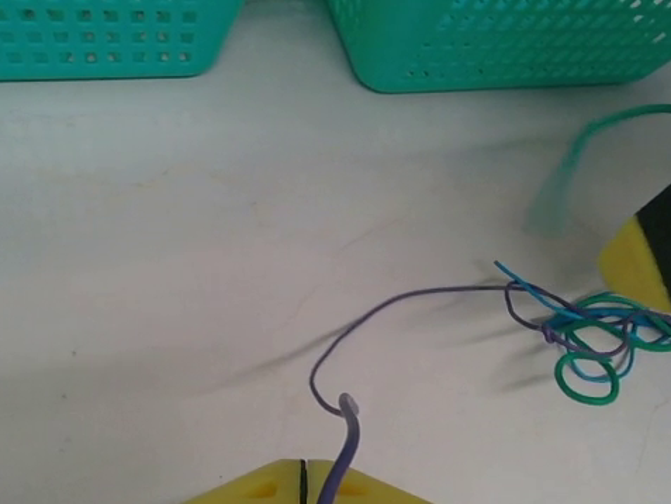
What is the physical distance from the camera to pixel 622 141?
13.11 inches

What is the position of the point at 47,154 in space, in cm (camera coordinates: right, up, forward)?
(-12.6, 4.3, 23.6)

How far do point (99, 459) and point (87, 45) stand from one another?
0.557ft

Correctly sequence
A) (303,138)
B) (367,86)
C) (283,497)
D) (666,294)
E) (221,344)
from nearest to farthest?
1. (283,497)
2. (666,294)
3. (221,344)
4. (303,138)
5. (367,86)

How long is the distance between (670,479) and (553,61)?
21.0 centimetres

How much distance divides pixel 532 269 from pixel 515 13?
0.115 metres

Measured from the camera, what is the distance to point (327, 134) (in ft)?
0.921

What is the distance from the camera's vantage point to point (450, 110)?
0.311m

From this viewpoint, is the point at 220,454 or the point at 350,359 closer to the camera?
the point at 220,454

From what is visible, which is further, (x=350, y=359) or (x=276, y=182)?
(x=276, y=182)

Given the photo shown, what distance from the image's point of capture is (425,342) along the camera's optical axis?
234 millimetres

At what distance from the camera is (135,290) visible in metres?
0.214

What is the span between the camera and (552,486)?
0.215 metres

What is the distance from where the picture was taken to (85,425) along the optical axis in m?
0.184

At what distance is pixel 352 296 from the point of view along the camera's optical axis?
23.7cm

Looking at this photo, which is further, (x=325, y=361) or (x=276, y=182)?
(x=276, y=182)

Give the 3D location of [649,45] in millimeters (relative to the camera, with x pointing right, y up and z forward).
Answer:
(168, 111, 315)

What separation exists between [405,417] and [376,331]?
0.037m

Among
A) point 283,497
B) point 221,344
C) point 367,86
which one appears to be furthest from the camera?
point 367,86

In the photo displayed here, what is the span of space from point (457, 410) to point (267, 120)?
162 millimetres

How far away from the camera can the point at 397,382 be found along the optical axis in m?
0.222

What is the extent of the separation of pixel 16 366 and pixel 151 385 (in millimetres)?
48

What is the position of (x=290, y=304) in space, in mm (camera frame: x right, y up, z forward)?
(-19, -22, 228)
